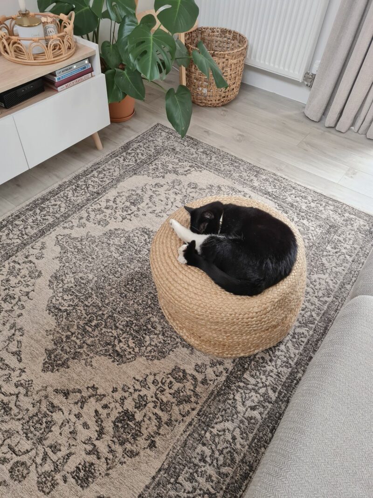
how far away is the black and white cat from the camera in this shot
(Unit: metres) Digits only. 1.71
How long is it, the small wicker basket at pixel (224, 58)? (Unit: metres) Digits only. 0.41
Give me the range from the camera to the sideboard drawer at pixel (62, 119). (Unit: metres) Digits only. 2.29
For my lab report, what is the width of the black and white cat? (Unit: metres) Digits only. 0.26
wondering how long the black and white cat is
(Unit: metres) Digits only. 0.40
